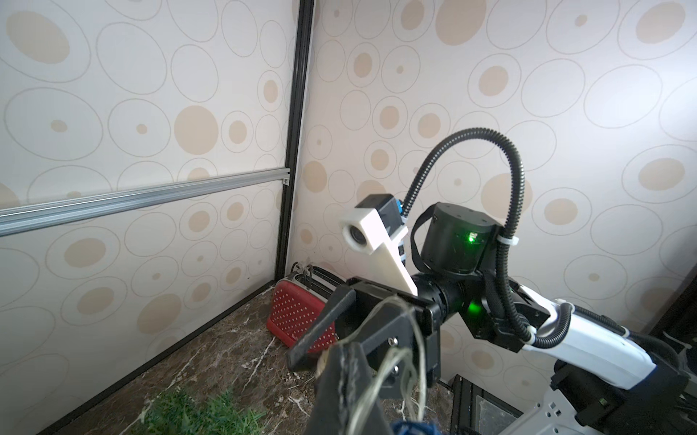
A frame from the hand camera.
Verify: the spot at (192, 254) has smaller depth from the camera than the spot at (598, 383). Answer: No.
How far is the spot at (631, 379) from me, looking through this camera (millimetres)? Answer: Approximately 293 mm.
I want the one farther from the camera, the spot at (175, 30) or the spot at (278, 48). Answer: Farther: the spot at (278, 48)
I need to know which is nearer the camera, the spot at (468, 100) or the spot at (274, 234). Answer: The spot at (468, 100) is closer to the camera.
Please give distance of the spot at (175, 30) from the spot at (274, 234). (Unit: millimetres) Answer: Just about 630 mm.
